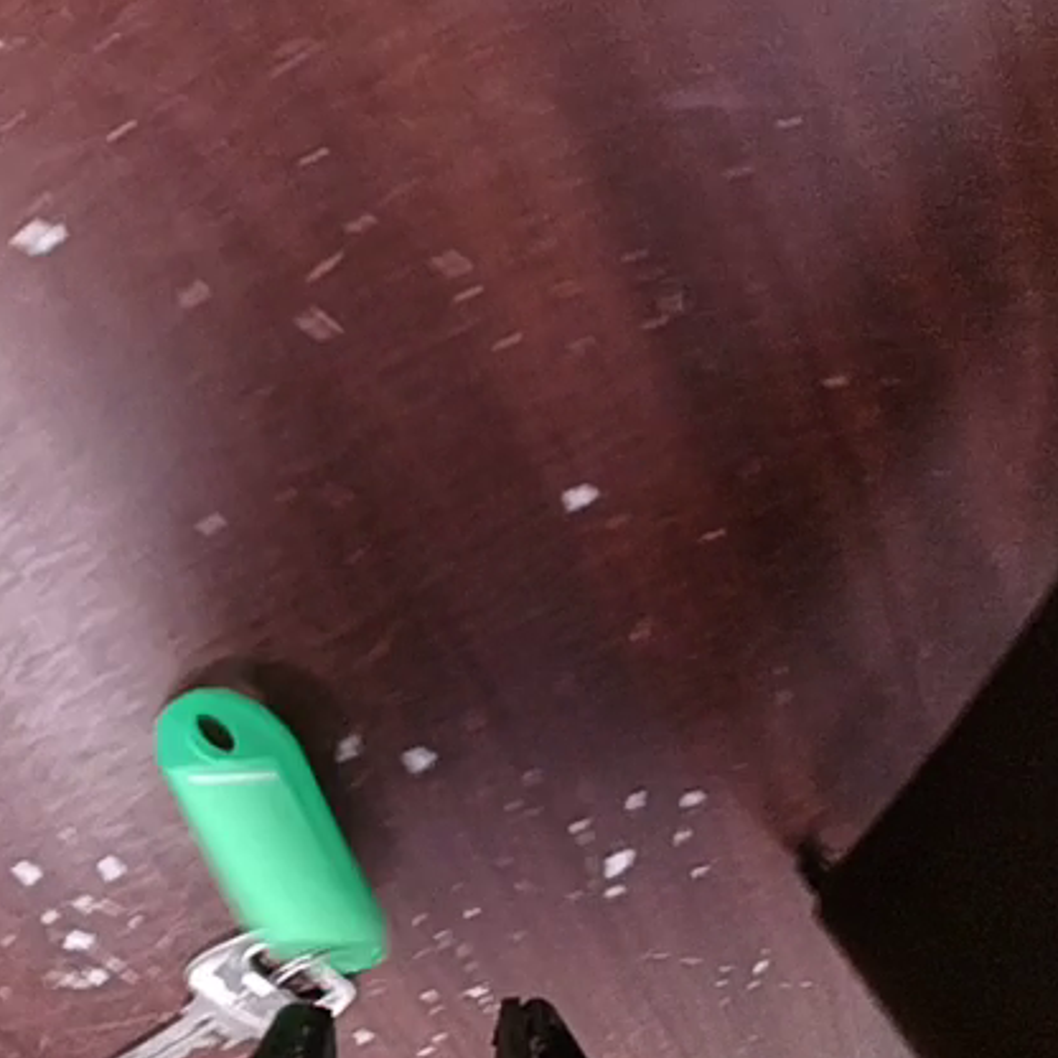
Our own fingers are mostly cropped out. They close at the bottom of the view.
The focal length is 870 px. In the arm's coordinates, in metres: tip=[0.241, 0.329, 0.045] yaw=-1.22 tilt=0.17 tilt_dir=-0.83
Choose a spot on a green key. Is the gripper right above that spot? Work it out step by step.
Green key: at (247, 792)
Going straight down, the gripper lands at: (380, 883)
Offset right in the picture ~ -0.017 m
Offset up in the picture ~ 0.021 m
Picture right, in the arm's axes = (cos(yaw), sin(yaw)) = (cos(-1.22), sin(-1.22)) = (0.344, -0.939)
Picture up, in the arm's axes = (-sin(yaw), cos(yaw)) = (0.939, 0.344)
Move = offset right * picture right + offset up * picture up = -0.017 * (0.344, -0.939) + 0.021 * (0.939, 0.344) = (0.014, 0.023) m
Goal = tip + move = (0.241, 0.329) + (0.014, 0.023) = (0.255, 0.352) m
Length of the move = sqrt(0.014**2 + 0.023**2) = 0.027 m
Lined up (within 0.02 m)? 0.027 >= 0.02, so no
